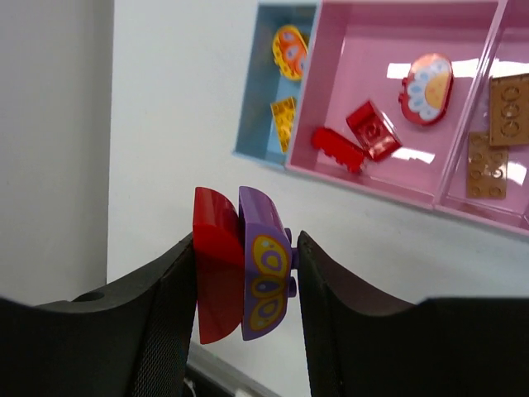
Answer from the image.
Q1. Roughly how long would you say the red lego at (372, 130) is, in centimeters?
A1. In the real world, the longest dimension of the red lego at (372, 130) is about 6.0 centimetres.

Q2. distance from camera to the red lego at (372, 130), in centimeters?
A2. By my estimate, the red lego at (372, 130) is 35.1 centimetres from the camera.

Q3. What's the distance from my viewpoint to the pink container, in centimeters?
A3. The pink container lies at roughly 35.5 centimetres from the camera.

